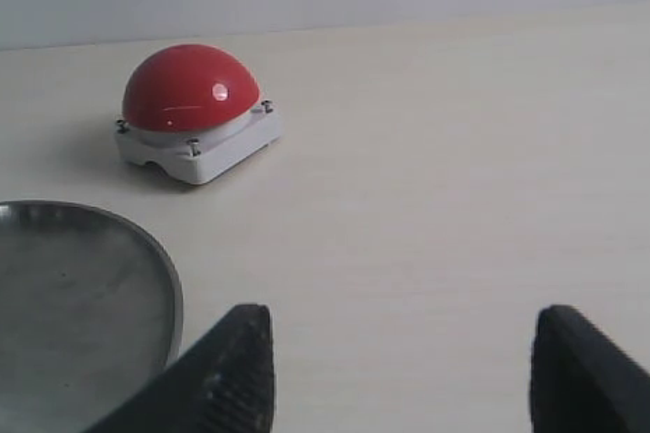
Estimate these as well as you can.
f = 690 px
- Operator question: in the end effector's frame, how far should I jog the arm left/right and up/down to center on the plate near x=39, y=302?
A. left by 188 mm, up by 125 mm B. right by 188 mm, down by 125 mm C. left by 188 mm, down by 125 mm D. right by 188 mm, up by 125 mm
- C. left by 188 mm, down by 125 mm
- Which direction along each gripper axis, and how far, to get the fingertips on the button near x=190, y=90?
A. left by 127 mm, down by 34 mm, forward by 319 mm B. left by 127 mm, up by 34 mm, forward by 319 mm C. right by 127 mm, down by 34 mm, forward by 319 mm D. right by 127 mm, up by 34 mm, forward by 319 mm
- A. left by 127 mm, down by 34 mm, forward by 319 mm
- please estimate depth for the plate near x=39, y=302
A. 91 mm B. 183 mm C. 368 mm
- C. 368 mm
